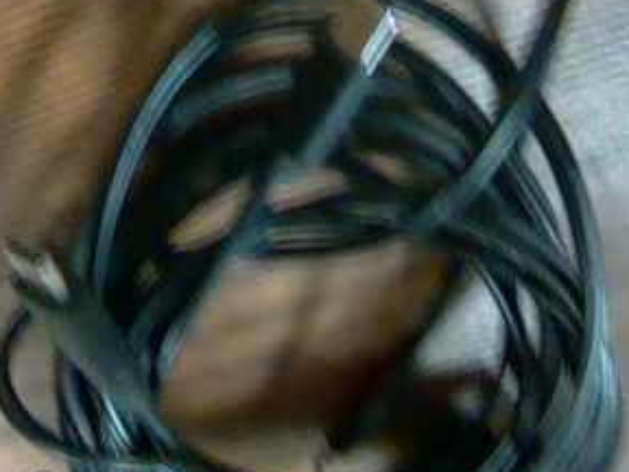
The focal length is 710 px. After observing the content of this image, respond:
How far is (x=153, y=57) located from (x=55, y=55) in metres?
0.02

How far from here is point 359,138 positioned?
12.7 centimetres

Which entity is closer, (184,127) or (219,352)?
(184,127)

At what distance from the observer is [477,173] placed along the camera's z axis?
5.08 inches

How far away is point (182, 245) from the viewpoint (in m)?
0.13

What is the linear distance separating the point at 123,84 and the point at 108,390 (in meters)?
0.05

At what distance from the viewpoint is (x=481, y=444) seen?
0.530 feet

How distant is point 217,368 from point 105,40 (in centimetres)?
6.8

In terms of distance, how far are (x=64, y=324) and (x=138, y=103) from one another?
0.04 m

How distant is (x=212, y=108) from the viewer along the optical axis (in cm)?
11.9

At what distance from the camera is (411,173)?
134 millimetres

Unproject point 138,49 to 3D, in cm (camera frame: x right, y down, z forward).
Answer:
(-2.9, -3.0, 11.3)

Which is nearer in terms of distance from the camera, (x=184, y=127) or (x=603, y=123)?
(x=184, y=127)

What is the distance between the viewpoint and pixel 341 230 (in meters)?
0.13

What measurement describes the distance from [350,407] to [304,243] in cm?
4.7

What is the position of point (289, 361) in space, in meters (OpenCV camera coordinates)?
(-0.006, 0.026, 0.149)

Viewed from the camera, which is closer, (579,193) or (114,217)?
(114,217)

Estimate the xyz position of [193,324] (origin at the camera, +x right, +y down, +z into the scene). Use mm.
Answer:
(-24, 17, 136)

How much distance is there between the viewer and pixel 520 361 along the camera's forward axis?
0.510 feet

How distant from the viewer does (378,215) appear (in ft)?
0.42
